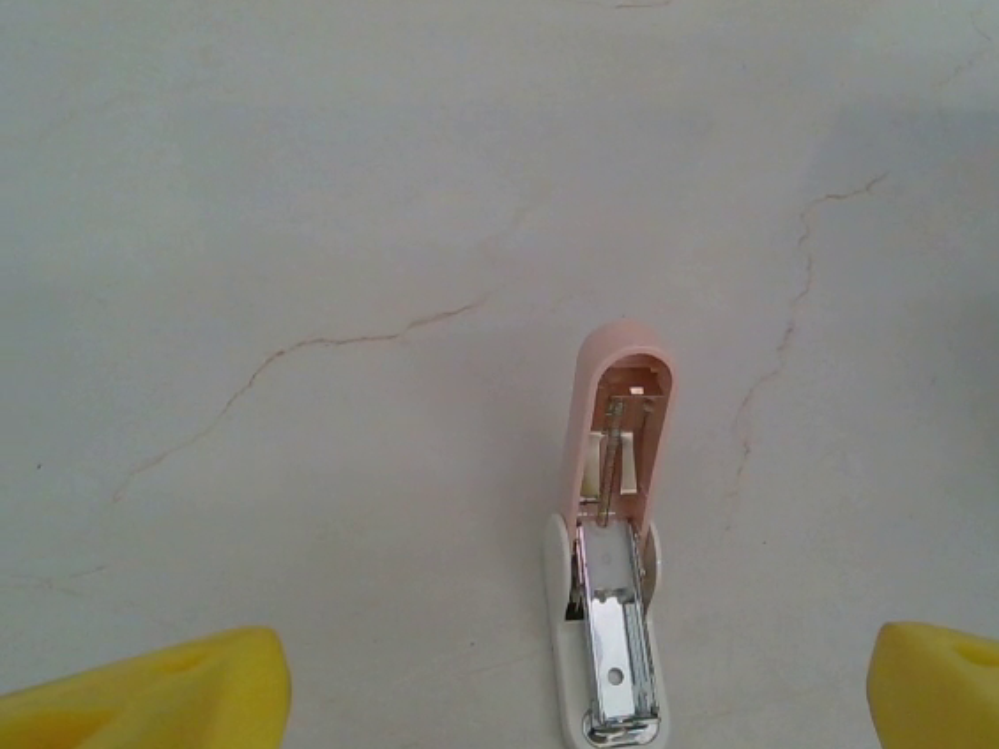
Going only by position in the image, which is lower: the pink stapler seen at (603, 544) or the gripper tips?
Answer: In the image, the gripper tips appear lower than the pink stapler seen at (603, 544).
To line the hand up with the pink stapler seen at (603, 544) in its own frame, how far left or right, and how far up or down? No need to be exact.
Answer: Move 1 cm right and 4 cm down.
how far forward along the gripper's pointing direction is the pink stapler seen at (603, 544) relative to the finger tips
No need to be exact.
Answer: 8 cm more.
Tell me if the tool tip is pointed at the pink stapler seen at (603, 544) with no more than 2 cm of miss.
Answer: Nope
